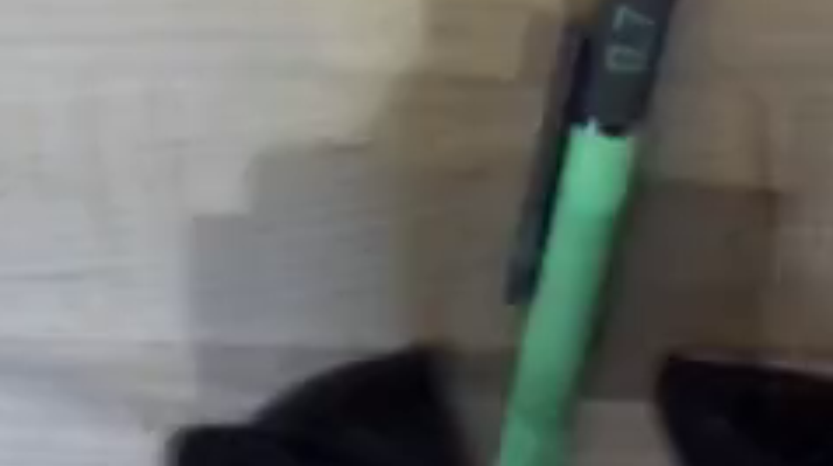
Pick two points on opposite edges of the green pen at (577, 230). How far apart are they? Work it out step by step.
Physical size ≈ 1.4 cm
Edge pixels: (523, 218), (615, 240)
Apparent size = √((615 − 523)² + (240 − 218)²) = 95 px
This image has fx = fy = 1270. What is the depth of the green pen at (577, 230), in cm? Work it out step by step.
Distance from the camera = focal length × physical size / apparent size = 1270 × 1.4 / 95 = 18.7 cm
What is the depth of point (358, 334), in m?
0.21
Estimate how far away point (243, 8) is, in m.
0.18
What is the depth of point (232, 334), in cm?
20.6
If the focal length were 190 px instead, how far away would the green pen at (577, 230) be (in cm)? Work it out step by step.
Distance from the camera = focal length × physical size / apparent size = 190 × 1.4 / 95 = 2.8 cm
